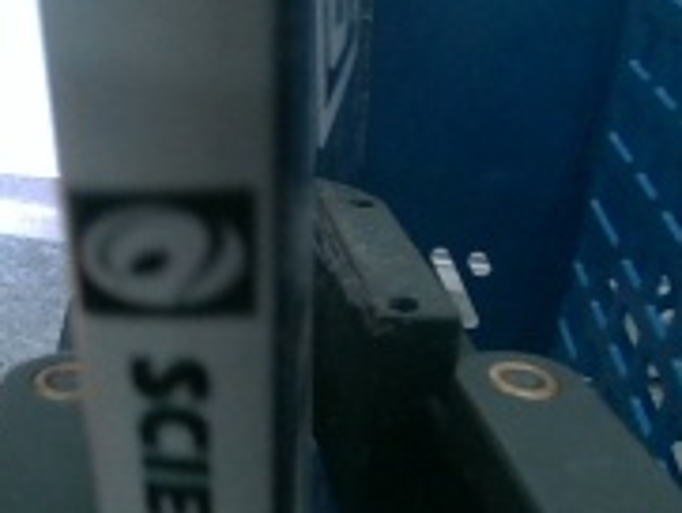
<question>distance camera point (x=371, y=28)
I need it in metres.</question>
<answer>0.217 metres</answer>
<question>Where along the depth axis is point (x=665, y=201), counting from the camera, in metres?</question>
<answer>0.179 metres</answer>
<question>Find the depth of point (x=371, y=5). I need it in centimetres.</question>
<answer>21.3 centimetres</answer>
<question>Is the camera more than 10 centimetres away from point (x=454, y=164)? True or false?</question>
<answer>true</answer>
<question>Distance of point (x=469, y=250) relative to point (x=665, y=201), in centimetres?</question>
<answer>7.6 centimetres</answer>
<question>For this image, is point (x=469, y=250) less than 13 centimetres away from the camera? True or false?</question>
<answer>false</answer>
